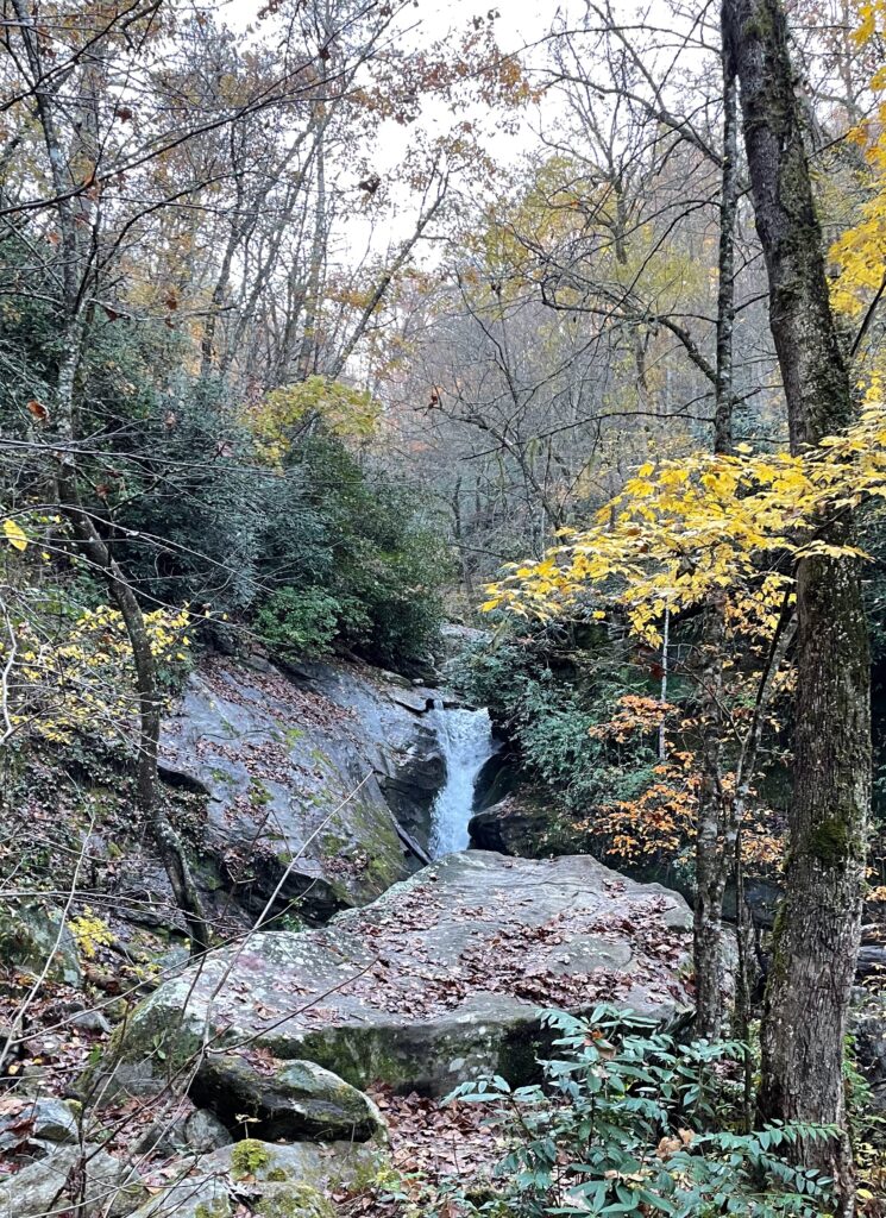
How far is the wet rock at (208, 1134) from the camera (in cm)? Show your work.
Edges: (184, 1138), (232, 1139)
Physical size ≈ 24.7 cm
Apparent size = √((232 − 184)² + (1139 − 1138)²) = 48 px
Focal length ≈ 690 px
Depth = focal length × physical size ÷ apparent size = 690 × 24.7 ÷ 48 = 355.1 cm
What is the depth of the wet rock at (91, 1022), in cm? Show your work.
Edges: (68, 1025), (107, 1019)
Physical size ≈ 26.1 cm
Apparent size = √((107 − 68)² + (1025 − 1019)²) = 39 px
Depth = focal length × physical size ÷ apparent size = 690 × 26.1 ÷ 39 = 461.8 cm
